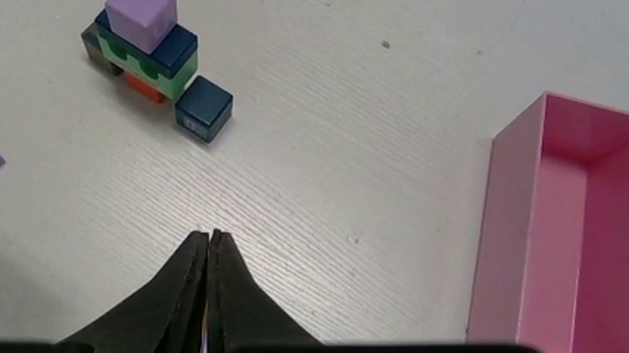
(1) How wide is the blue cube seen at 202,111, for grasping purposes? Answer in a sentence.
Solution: The real-world width of the blue cube seen at 202,111 is close to 3.4 centimetres.
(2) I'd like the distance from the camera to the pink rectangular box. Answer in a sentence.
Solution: In camera coordinates, the pink rectangular box has a depth of 38.8 centimetres.
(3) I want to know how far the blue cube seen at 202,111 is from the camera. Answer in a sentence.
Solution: In camera coordinates, the blue cube seen at 202,111 has a depth of 39.1 centimetres.
